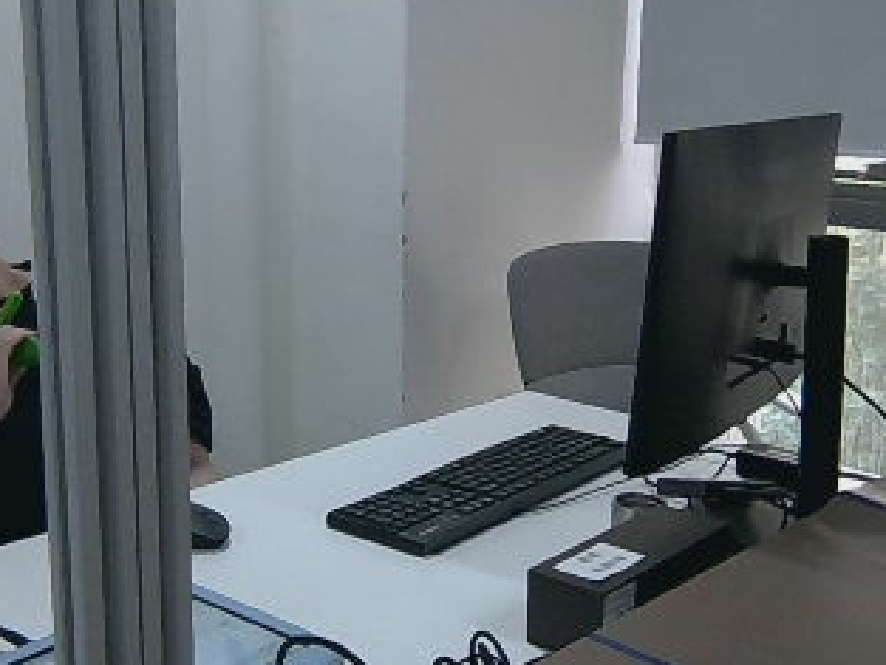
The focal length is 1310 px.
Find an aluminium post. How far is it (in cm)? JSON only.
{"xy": [114, 273], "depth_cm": 57.6}
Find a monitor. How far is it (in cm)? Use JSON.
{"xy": [740, 290], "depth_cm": 130.6}
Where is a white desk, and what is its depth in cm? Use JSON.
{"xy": [358, 604], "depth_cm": 123.5}
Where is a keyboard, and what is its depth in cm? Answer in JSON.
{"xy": [479, 488], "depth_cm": 150.7}
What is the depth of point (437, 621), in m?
1.203
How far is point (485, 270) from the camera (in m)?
2.765
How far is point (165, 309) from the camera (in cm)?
60.3
